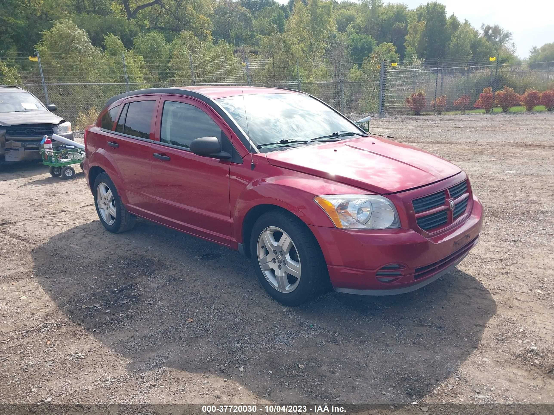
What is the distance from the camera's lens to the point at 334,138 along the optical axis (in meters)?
4.56

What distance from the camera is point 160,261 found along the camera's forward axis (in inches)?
194

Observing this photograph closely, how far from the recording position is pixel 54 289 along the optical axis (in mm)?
4336

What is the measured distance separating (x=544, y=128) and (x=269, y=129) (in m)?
15.4

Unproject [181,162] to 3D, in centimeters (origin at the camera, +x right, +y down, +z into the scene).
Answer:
(-99, -47, 448)

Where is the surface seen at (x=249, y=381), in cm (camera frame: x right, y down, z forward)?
(-18, 116, 285)

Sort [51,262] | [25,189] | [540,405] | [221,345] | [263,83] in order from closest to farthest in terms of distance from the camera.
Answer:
1. [540,405]
2. [221,345]
3. [51,262]
4. [25,189]
5. [263,83]

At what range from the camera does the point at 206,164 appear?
13.9 feet

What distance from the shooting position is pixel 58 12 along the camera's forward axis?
42.0m

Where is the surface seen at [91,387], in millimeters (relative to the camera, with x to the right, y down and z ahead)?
(-1235, 1200, 2867)

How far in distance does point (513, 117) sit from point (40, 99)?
21906mm

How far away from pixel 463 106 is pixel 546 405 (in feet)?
81.8

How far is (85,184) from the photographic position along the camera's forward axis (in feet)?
29.9

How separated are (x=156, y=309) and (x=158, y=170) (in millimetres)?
1630

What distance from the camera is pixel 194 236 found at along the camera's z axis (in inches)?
181

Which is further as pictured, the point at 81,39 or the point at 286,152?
the point at 81,39

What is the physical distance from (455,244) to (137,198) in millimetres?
3595

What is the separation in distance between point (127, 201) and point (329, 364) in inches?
137

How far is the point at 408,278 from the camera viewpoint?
3283mm

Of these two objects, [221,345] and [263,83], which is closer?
[221,345]

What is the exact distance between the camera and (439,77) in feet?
85.0

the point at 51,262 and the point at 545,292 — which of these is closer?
the point at 545,292

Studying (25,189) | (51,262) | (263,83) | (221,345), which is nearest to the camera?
(221,345)
